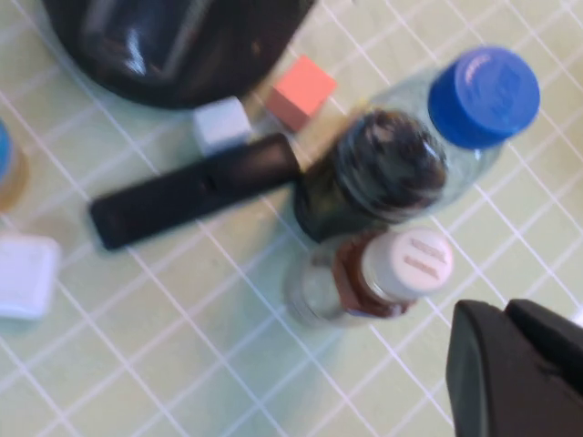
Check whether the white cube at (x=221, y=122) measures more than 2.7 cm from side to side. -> Yes.
